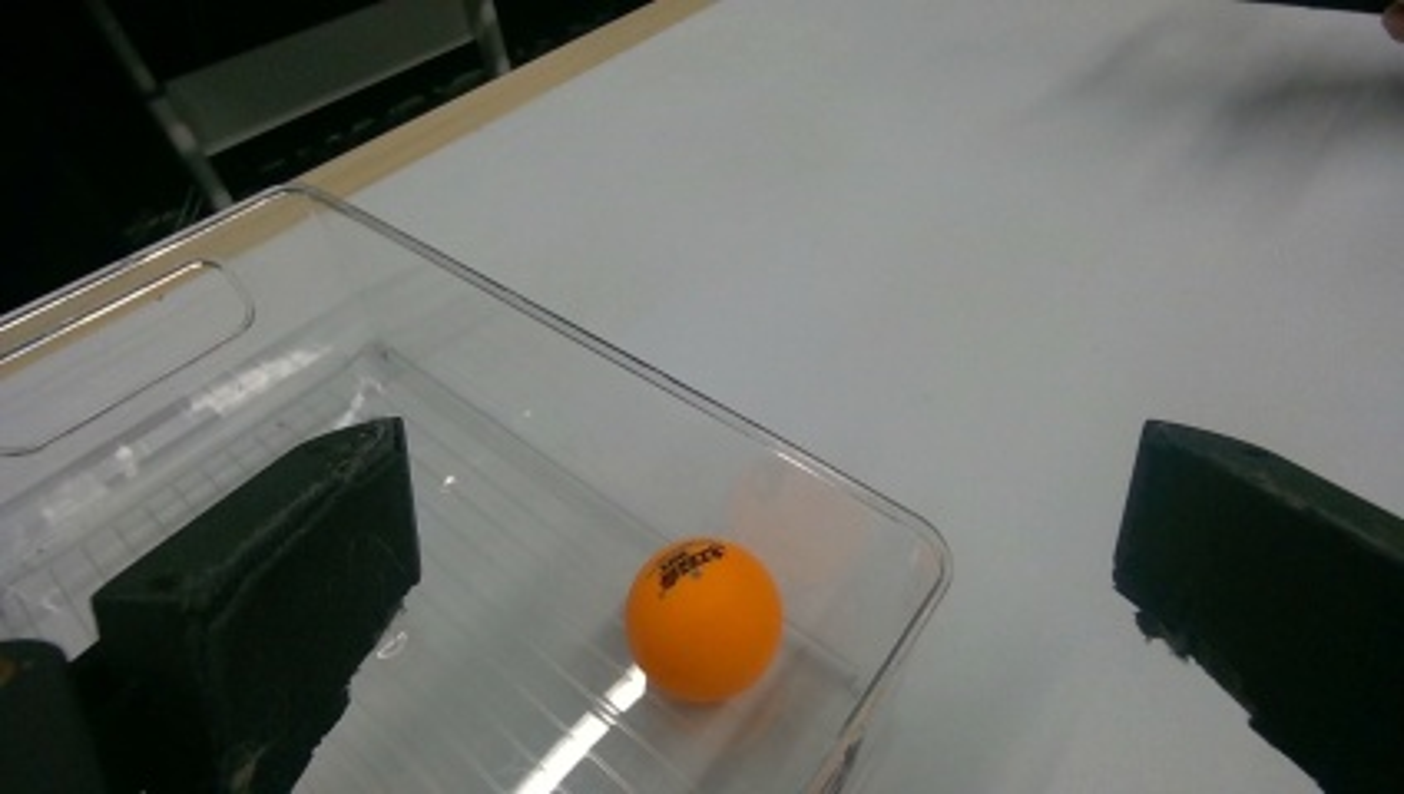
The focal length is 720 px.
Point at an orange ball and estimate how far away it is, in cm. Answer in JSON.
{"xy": [703, 617], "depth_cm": 17.0}
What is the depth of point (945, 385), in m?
0.276
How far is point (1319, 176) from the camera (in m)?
0.351
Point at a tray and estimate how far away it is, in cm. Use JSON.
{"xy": [289, 325], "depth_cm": 31.3}
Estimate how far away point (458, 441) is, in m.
0.270
